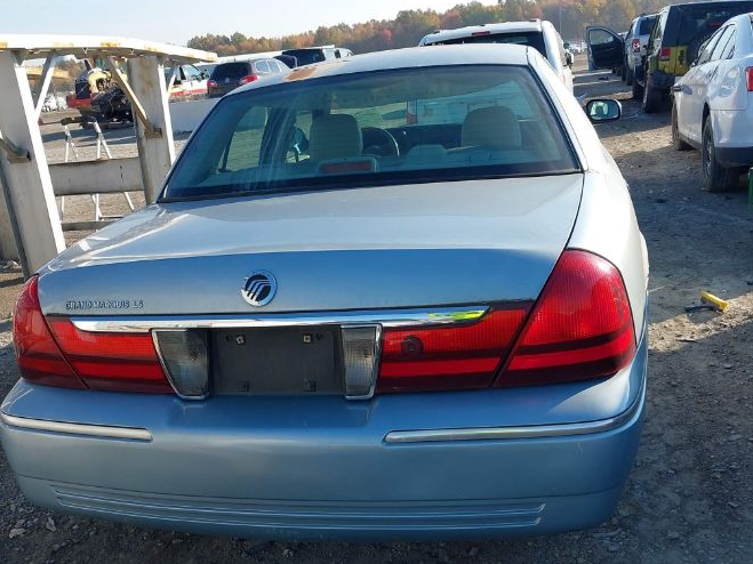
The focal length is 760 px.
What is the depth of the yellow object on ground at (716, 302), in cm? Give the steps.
Edges: (699, 294), (728, 308)
True span ≈ 19.6 cm
Span in pixels = √((728 − 699)² + (308 − 294)²) = 32 px
Distance from the camera = focal length × true span ÷ span in pixels = 760 × 19.6 ÷ 32 = 465.5 cm
